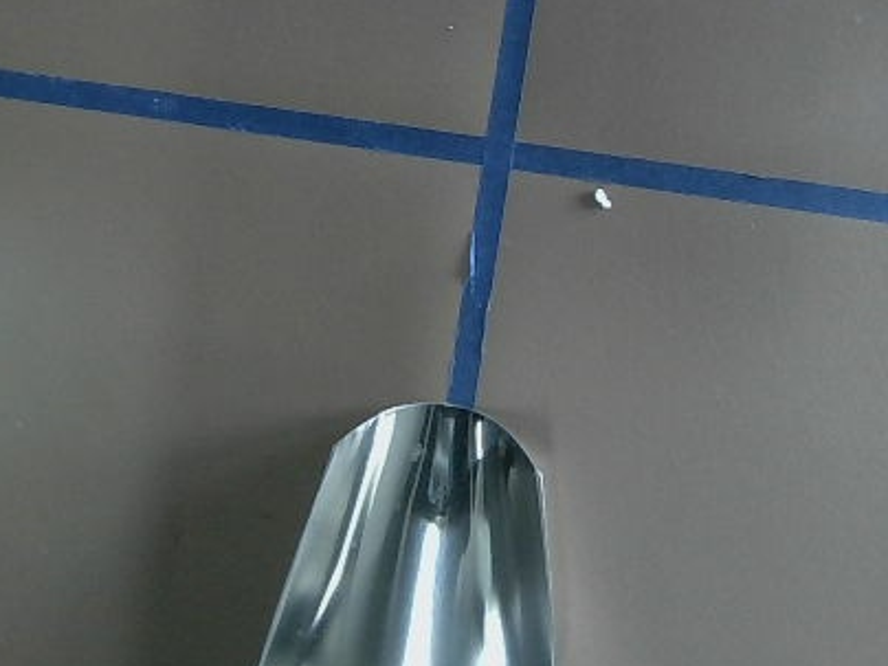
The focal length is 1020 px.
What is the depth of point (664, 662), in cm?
35.1
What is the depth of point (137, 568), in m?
0.361
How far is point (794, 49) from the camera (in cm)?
34.8
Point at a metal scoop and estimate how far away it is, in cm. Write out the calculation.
Position in the image: (414, 625)
Edges: (289, 575), (546, 575)
Span in pixels = 546 - 289 = 257 px
Real span: about 8.5 cm
Depth = focal length * real span / span in pixels = 1020 * 8.5 / 257 = 33.7 cm
